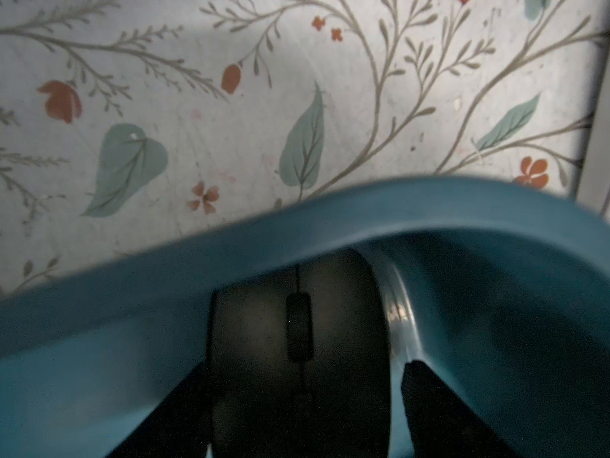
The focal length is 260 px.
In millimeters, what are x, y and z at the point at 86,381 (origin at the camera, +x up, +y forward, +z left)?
(-52, 93, 79)

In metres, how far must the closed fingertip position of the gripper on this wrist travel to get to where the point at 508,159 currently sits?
0.11

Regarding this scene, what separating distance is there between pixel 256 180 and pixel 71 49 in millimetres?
66

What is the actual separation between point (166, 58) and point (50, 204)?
5.9 centimetres

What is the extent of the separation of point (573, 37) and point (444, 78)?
5.0 centimetres

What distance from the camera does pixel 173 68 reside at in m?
0.08

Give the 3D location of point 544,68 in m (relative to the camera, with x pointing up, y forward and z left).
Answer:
(0.055, 0.092, -0.087)

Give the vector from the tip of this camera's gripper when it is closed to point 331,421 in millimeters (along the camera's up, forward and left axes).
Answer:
(-3, -20, -7)

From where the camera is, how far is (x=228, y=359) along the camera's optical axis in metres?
0.08

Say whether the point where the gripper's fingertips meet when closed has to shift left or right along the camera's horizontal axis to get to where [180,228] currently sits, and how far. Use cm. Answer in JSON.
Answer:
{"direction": "left", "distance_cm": 4.4}

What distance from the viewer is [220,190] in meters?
0.09

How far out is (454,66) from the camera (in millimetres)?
90

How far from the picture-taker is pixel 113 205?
0.09 metres

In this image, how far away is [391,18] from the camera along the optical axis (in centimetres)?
8.5

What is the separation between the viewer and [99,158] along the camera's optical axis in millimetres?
84

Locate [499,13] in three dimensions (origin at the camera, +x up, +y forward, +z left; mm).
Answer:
(69, 88, -67)

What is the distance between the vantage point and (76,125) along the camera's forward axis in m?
0.08

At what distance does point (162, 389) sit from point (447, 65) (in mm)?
151

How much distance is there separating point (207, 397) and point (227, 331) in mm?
19

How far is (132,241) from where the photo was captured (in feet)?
0.29

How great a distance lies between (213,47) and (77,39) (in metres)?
0.04
